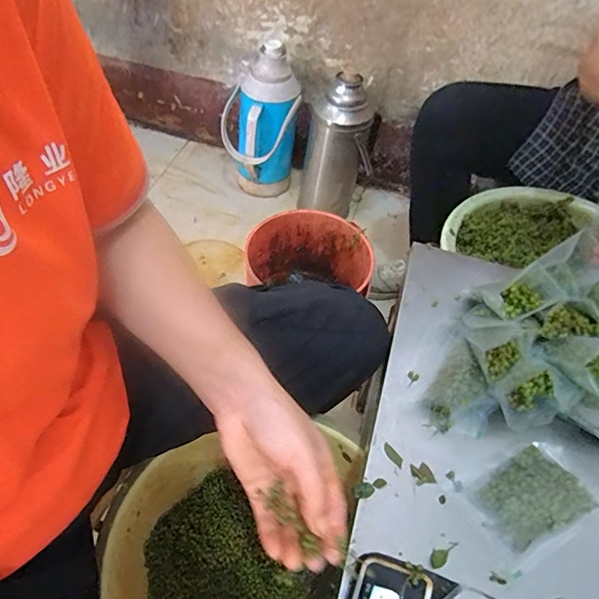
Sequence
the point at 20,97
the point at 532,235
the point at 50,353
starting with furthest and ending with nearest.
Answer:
the point at 532,235 > the point at 50,353 > the point at 20,97

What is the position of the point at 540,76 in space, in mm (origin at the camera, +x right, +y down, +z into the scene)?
(527, -485, 1142)

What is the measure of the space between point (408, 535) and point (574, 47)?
1100mm

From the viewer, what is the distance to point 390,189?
55.88 inches

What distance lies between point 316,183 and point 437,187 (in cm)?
39.3

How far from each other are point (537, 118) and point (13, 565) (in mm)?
1027

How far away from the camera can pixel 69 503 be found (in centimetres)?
37.5

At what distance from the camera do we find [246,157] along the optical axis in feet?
4.024

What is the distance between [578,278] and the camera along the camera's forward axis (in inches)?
20.95

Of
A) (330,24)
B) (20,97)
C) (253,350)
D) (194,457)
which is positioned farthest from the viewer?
(330,24)

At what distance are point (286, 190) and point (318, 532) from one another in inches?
45.65

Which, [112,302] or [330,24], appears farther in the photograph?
[330,24]

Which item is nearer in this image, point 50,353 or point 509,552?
point 50,353

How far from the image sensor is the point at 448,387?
1.723 feet

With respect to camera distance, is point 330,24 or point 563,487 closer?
point 563,487

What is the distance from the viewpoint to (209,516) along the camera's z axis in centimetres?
57.7

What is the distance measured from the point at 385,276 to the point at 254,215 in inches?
16.18

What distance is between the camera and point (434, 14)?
1.118 metres

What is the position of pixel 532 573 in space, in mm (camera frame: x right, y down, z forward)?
(216, 255, 423)

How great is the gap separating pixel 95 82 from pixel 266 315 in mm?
299

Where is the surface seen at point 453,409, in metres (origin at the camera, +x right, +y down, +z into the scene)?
(0.167, 0.122, 0.511)

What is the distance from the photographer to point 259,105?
1.168 meters

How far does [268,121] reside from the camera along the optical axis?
3.990ft
